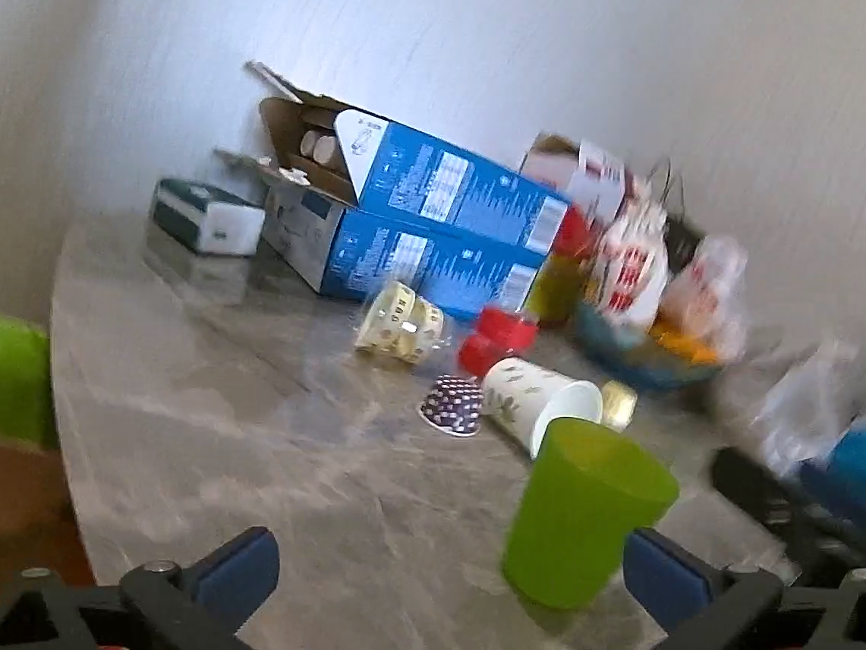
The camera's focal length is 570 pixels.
In a horizontally flipped copy of this photo, is the dark capsule at (450, 401) to the left or right of the green plastic cup at (582, 510)?
right
Does the right side of the frame lie nearer to the green plastic cup at (582, 510) than the left side does?
yes
Suppose you list the objects from nearest to farthest relative to the camera. Is the green plastic cup at (582, 510) listed earlier than the dark capsule at (450, 401)?
yes
If someone denied that the red-lidded jar is nearer the camera than the green plastic cup at (582, 510), would they be right or wrong?
right
